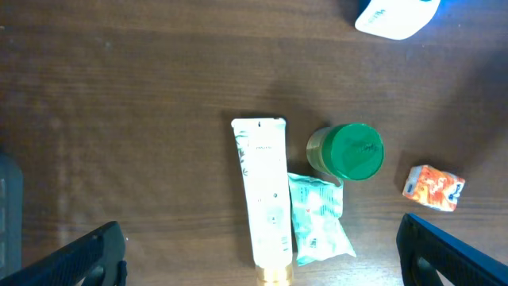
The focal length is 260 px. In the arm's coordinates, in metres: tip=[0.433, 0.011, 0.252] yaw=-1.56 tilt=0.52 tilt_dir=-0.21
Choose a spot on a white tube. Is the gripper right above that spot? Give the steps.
White tube: at (259, 132)
Spot straight below the gripper: (229, 177)
Offset right in the picture: about 0.038 m
Offset up in the picture: about 0.062 m
Picture right, in the arm's axes = (cos(yaw), sin(yaw)) = (cos(-1.56), sin(-1.56)) = (0.011, -1.000)
Picture up, in the arm's axes = (-sin(yaw), cos(yaw)) = (1.000, 0.011)
Move = offset right * picture right + offset up * picture up = 0.038 * (0.011, -1.000) + 0.062 * (1.000, 0.011) = (0.062, -0.037) m
Target = tip + move = (0.433, 0.011) + (0.062, -0.037) = (0.495, -0.026) m
Length of the move = sqrt(0.062^2 + (-0.037)^2) = 0.072 m
Lined up (within 0.02 m)? 0.072 >= 0.02, so no
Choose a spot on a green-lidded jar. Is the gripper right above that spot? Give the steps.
Green-lidded jar: at (344, 146)
Spot straight below the gripper: (229, 177)
Offset right in the picture: about 0.125 m
Offset up in the picture: about 0.043 m
Picture right, in the arm's axes = (cos(yaw), sin(yaw)) = (cos(-1.56), sin(-1.56)) = (0.011, -1.000)
Picture up, in the arm's axes = (-sin(yaw), cos(yaw)) = (1.000, 0.011)
Move = offset right * picture right + offset up * picture up = 0.125 * (0.011, -1.000) + 0.043 * (1.000, 0.011) = (0.044, -0.125) m
Target = tip + move = (0.433, 0.011) + (0.044, -0.125) = (0.477, -0.114) m
Length of the move = sqrt(0.044^2 + (-0.125)^2) = 0.133 m
Lined up (within 0.02 m)? 0.133 >= 0.02, so no
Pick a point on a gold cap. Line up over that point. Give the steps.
Gold cap: at (268, 273)
Spot straight below the gripper: (229, 177)
Offset right in the picture: about 0.049 m
Offset up in the picture: about -0.115 m
Picture right, in the arm's axes = (cos(yaw), sin(yaw)) = (cos(-1.56), sin(-1.56)) = (0.011, -1.000)
Picture up, in the arm's axes = (-sin(yaw), cos(yaw)) = (1.000, 0.011)
Move = offset right * picture right + offset up * picture up = 0.049 * (0.011, -1.000) + (-0.115) * (1.000, 0.011) = (-0.114, -0.050) m
Target = tip + move = (0.433, 0.011) + (-0.114, -0.050) = (0.319, -0.039) m
Length of the move = sqrt((-0.114)^2 + (-0.050)^2) = 0.124 m
Lined up already (within 0.02 m)? 0.124 >= 0.02, so no
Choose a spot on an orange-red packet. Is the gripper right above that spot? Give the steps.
Orange-red packet: at (432, 187)
Spot straight below the gripper: (229, 177)
Offset right in the picture: about 0.289 m
Offset up in the picture: about -0.012 m
Picture right, in the arm's axes = (cos(yaw), sin(yaw)) = (cos(-1.56), sin(-1.56)) = (0.011, -1.000)
Picture up, in the arm's axes = (-sin(yaw), cos(yaw)) = (1.000, 0.011)
Move = offset right * picture right + offset up * picture up = 0.289 * (0.011, -1.000) + (-0.012) * (1.000, 0.011) = (-0.009, -0.289) m
Target = tip + move = (0.433, 0.011) + (-0.009, -0.289) = (0.424, -0.278) m
Length of the move = sqrt((-0.009)^2 + (-0.289)^2) = 0.289 m
Lined up (within 0.02 m)? 0.289 >= 0.02, so no
